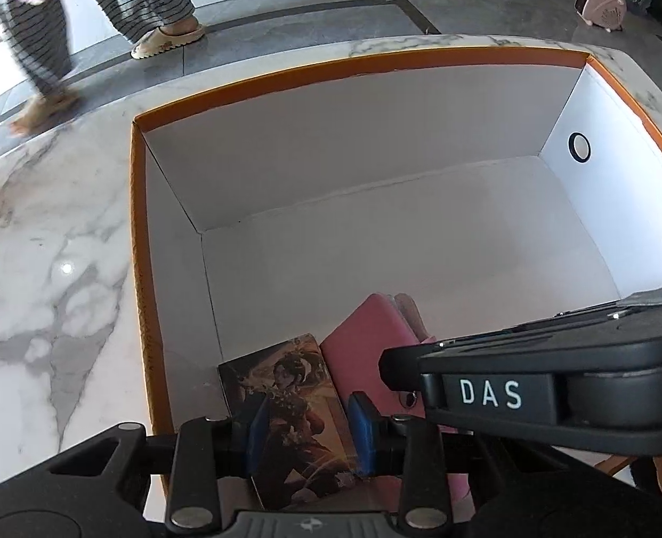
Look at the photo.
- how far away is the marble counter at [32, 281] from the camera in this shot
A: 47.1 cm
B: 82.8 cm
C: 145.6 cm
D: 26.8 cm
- D
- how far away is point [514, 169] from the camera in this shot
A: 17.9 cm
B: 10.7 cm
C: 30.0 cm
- C
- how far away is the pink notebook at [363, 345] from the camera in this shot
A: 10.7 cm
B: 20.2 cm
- B
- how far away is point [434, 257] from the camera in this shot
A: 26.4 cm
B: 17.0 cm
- A
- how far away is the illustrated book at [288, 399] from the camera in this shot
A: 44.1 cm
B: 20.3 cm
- B
